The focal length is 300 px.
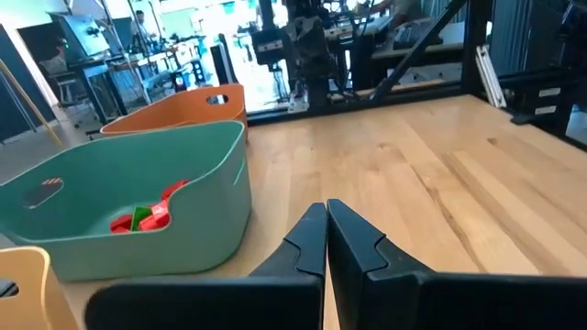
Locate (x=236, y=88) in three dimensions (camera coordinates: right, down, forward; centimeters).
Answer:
(-13.6, -18.1, 67.1)

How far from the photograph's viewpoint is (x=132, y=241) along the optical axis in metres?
0.297

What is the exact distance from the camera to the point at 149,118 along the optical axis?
61.4cm

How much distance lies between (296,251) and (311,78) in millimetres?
682

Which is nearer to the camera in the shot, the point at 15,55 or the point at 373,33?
the point at 373,33

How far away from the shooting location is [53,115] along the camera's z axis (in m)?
4.202

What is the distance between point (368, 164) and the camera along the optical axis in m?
0.481

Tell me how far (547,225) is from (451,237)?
9.7 centimetres

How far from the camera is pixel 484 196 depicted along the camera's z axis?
0.362 meters

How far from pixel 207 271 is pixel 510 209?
0.349 meters

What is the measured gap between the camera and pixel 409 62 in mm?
701

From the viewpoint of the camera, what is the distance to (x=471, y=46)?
682 millimetres

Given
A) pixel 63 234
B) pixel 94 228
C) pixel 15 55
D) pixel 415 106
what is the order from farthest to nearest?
pixel 15 55, pixel 415 106, pixel 94 228, pixel 63 234

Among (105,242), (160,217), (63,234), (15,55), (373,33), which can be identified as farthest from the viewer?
(15,55)

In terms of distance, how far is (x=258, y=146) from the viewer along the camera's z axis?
63.0cm

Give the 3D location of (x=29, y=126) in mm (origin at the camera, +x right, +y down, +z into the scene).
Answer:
(-3913, -609, 4317)

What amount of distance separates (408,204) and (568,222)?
15.6 cm

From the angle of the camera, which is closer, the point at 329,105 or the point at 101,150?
the point at 101,150

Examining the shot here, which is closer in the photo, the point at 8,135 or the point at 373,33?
the point at 373,33

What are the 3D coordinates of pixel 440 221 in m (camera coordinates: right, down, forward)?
(0.165, 0.061, 0.338)

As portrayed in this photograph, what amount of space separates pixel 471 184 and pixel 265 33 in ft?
1.359

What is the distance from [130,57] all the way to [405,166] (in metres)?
4.376

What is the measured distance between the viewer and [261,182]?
489 millimetres
